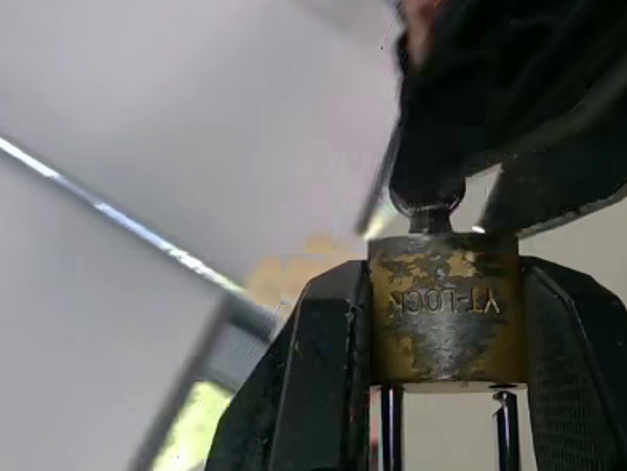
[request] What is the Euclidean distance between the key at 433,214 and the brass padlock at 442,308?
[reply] 2.2 cm.
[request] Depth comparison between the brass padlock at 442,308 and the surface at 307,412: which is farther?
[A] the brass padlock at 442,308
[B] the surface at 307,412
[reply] [A] the brass padlock at 442,308
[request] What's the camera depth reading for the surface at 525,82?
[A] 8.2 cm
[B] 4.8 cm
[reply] [A] 8.2 cm
